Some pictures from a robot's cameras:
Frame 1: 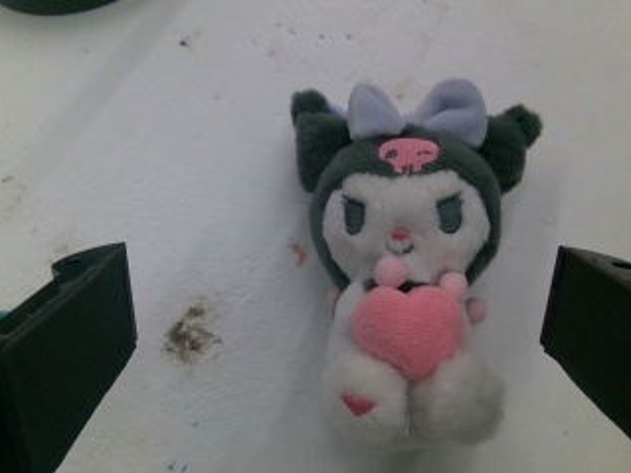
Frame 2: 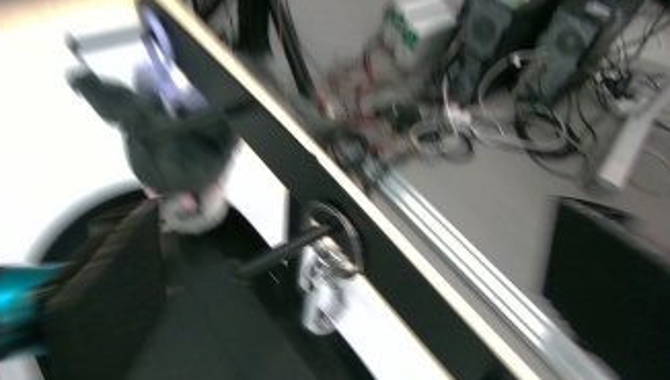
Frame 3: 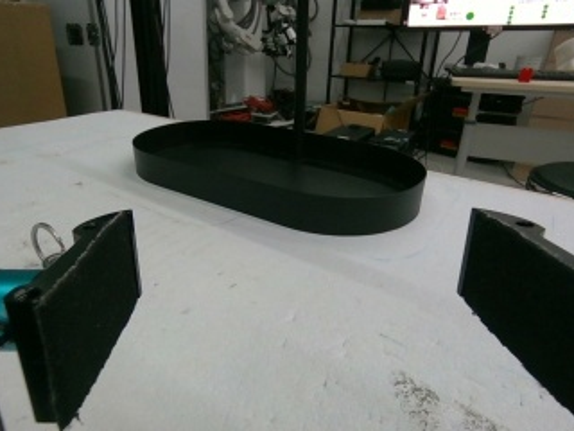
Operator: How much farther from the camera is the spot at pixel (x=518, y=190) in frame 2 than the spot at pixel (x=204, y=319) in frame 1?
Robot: 114.9 cm
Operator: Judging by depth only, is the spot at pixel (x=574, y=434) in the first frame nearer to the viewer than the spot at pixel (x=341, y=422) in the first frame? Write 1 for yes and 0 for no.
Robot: 0
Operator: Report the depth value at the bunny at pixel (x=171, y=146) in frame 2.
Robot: 24.0 cm
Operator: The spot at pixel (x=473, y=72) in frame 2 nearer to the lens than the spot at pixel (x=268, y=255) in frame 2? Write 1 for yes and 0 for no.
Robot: 0
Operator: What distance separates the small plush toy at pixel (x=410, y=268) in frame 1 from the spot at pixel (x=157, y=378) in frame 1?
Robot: 10.8 cm
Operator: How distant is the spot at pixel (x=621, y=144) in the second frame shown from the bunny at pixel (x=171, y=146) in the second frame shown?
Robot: 150.9 cm
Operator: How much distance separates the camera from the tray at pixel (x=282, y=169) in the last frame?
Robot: 40.3 cm
